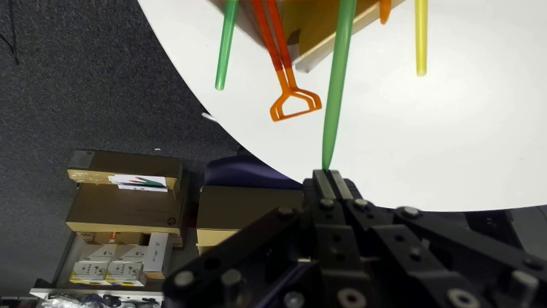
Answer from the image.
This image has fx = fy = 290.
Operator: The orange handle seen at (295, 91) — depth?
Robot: 248mm
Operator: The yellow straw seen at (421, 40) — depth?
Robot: 330mm
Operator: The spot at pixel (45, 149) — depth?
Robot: 1720mm
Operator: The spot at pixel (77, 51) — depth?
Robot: 1183mm
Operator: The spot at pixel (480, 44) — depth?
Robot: 337mm
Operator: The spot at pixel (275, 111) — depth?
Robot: 258mm
